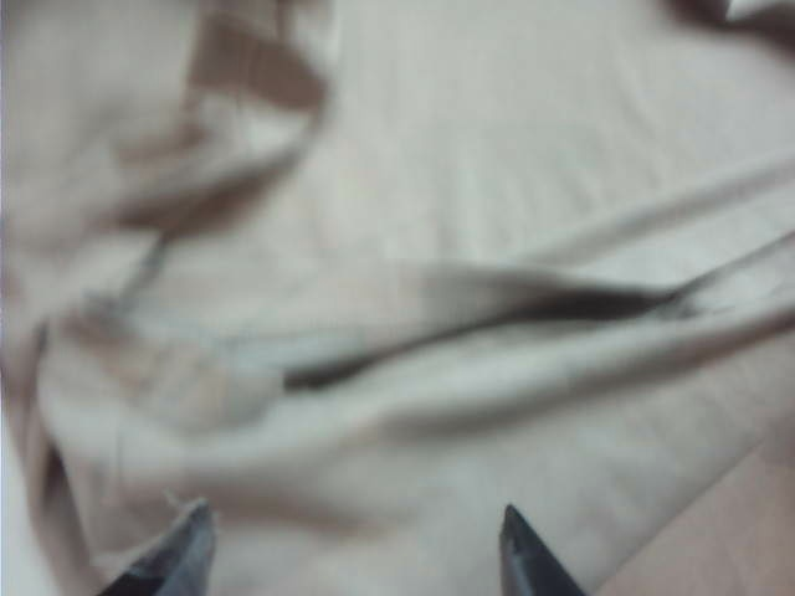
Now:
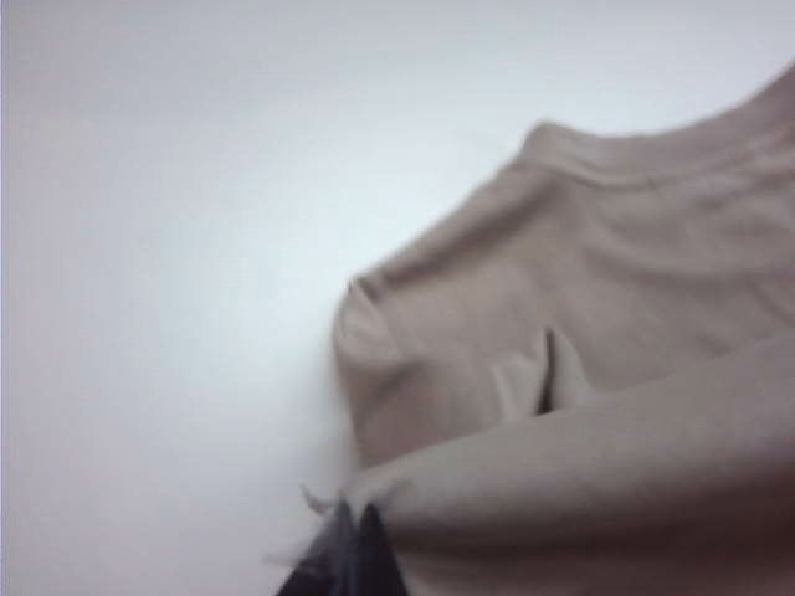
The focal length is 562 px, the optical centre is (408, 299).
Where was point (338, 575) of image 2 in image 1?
on the gripper
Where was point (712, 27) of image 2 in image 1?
out of view
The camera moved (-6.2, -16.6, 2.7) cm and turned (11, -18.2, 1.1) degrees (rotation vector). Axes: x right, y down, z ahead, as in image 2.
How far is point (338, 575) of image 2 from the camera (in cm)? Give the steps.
Match in image 1: it moves with the camera, so can't triangulate
Depth: about 8.1 cm
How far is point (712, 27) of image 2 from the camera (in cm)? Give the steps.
Match in image 1: out of view, so can't triangulate
Depth: about 30.1 cm
